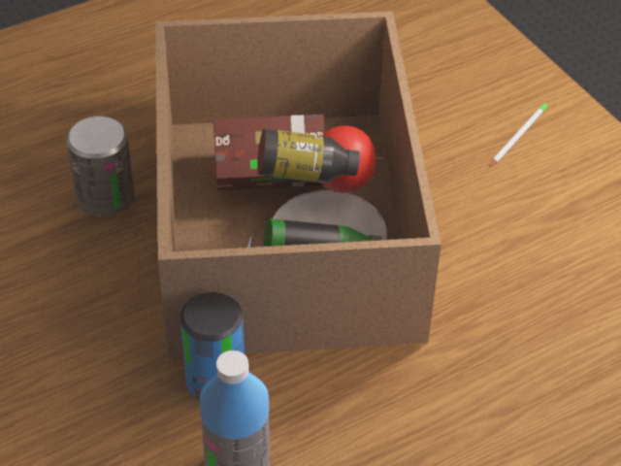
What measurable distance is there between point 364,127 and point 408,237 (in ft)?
0.818

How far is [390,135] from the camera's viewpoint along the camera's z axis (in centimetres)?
166.4

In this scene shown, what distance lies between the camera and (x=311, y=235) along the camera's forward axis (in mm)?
1504

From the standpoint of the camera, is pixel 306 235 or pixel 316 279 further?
pixel 306 235

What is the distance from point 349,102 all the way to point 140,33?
0.348m

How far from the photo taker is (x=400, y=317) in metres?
1.474

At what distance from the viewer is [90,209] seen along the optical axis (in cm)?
162.7

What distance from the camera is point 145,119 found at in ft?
5.785

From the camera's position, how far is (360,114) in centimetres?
176.8

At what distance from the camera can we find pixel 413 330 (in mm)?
1493

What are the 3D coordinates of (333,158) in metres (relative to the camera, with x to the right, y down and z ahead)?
(0.026, -0.085, 1.486)

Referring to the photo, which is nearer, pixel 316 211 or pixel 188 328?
pixel 188 328

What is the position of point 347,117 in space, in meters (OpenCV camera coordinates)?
(0.051, -0.156, 1.768)

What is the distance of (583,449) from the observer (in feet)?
4.646

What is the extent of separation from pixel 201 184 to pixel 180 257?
1.051ft

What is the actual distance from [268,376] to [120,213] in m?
0.316

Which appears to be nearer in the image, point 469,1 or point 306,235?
point 306,235

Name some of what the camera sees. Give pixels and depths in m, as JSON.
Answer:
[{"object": "bottle", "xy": [304, 156], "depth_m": 1.479}]
